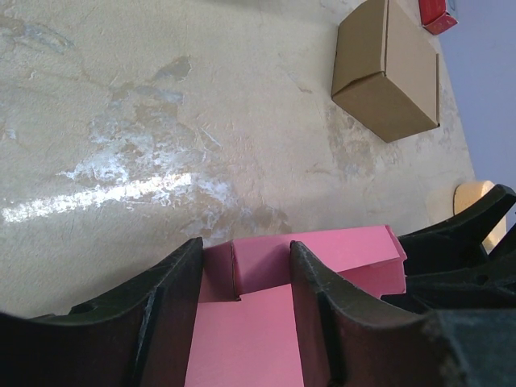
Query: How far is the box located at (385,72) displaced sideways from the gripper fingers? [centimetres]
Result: Right 12.0 cm.
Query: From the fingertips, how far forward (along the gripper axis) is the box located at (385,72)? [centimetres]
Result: 19.0 cm.
